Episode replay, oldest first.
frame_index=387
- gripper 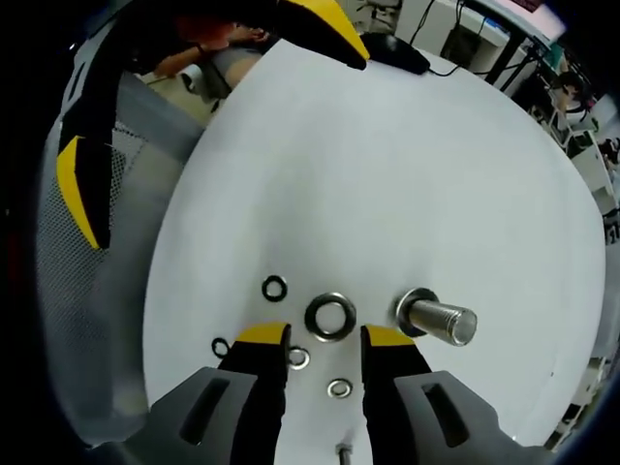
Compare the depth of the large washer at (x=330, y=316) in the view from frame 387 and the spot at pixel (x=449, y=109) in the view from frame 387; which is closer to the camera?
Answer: large washer at (x=330, y=316) in the view from frame 387
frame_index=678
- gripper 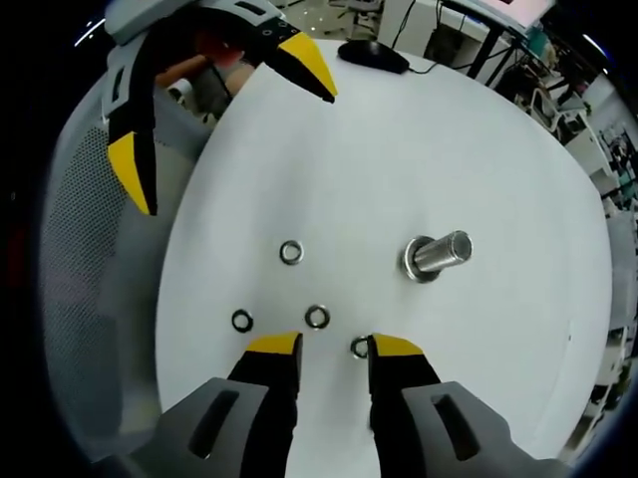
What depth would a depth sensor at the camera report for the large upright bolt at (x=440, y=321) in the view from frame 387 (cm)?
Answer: 8
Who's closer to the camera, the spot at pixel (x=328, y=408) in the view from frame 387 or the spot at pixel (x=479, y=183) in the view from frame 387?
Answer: spot at pixel (x=328, y=408) in the view from frame 387
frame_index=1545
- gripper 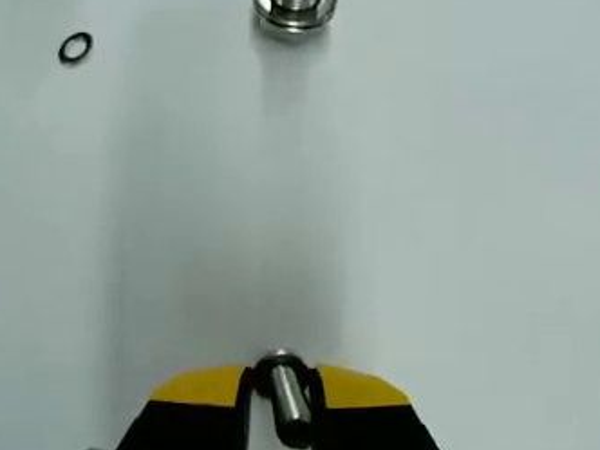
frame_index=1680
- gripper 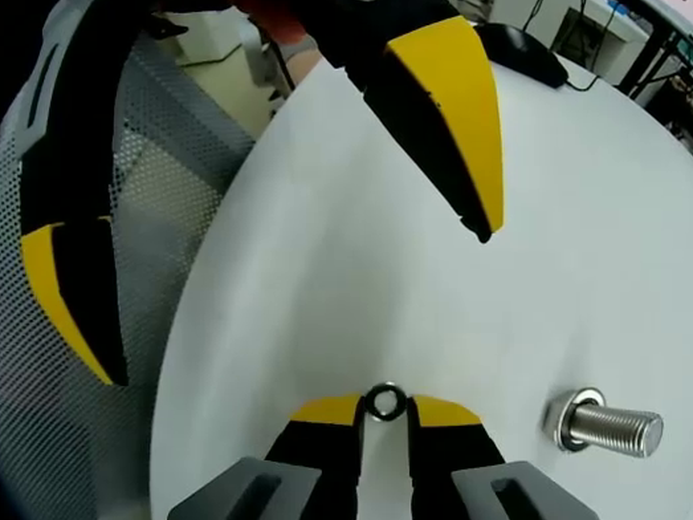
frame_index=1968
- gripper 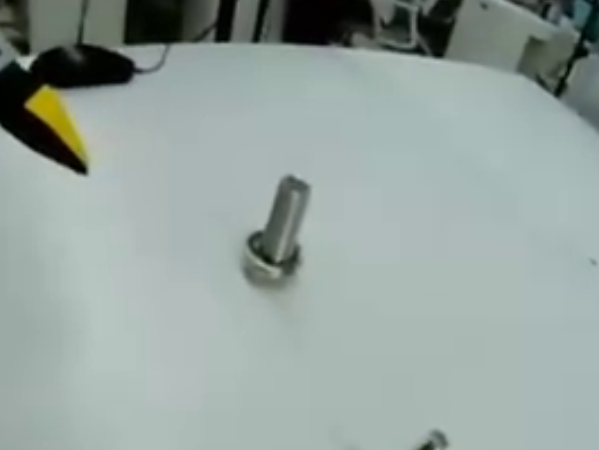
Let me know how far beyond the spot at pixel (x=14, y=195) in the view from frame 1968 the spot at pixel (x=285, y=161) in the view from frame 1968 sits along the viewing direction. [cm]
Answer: 12
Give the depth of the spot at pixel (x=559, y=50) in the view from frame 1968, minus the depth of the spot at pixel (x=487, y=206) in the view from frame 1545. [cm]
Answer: 319
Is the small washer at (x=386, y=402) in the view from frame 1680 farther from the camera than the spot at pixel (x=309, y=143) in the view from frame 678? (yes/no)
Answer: No
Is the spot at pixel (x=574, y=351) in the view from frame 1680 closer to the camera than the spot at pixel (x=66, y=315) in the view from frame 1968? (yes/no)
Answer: Yes
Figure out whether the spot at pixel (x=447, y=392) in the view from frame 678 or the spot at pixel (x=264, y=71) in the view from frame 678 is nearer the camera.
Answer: spot at pixel (x=447, y=392) in the view from frame 678
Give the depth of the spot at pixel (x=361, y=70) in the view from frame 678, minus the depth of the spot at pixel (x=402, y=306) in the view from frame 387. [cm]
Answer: 11
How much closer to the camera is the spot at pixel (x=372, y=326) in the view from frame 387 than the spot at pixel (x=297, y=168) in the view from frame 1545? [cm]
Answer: 5
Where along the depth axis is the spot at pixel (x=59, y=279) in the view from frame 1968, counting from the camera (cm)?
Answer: 25
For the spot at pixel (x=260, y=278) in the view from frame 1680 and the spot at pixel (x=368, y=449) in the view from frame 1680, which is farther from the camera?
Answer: spot at pixel (x=260, y=278) in the view from frame 1680
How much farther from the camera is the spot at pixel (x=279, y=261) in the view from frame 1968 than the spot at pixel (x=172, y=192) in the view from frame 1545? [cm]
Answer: 14
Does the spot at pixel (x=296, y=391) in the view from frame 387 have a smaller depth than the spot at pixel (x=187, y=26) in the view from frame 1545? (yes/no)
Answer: Yes
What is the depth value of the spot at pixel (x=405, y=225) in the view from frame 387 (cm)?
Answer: 15
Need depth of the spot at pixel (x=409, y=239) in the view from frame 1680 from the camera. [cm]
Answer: 14
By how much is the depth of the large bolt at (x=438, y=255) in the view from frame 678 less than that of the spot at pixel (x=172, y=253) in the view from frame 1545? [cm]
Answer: 2
